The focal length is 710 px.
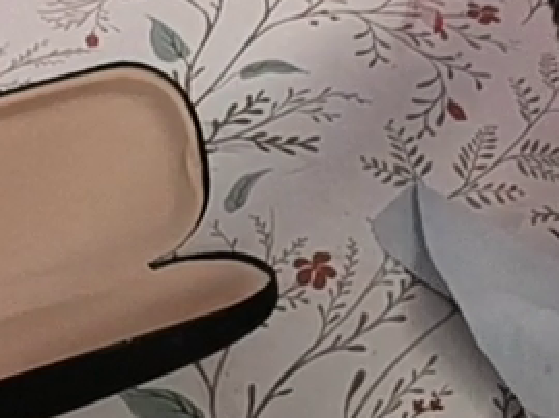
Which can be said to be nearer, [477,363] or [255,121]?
[477,363]

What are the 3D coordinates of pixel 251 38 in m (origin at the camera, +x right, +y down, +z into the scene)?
(-0.012, -0.072, 0.294)

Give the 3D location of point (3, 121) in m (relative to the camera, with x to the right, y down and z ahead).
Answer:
(-0.080, -0.026, 0.194)

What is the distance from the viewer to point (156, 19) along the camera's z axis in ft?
0.97

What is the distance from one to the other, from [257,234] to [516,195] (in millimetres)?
101

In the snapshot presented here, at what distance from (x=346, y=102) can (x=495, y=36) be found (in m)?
0.10

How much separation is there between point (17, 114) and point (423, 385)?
0.474ft

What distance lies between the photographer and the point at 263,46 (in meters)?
0.29

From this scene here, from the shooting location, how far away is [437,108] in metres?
0.28

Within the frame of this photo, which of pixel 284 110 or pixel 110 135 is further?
pixel 284 110

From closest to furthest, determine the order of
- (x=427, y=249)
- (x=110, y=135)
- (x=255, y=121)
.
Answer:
(x=110, y=135) < (x=427, y=249) < (x=255, y=121)

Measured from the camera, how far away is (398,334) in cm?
21.5

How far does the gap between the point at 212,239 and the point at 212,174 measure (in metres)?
0.03

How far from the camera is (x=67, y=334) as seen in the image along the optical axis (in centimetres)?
18.6

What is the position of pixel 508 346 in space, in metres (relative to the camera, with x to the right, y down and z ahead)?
(0.067, 0.040, 0.195)

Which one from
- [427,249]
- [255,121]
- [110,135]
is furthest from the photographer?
[255,121]

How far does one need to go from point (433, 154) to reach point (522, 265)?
0.202ft

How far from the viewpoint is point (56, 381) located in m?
0.14

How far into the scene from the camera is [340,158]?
257 millimetres

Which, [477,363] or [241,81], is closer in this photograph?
[477,363]

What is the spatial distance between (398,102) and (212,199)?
91 mm

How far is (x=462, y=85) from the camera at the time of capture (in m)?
0.29

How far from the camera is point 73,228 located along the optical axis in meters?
0.21
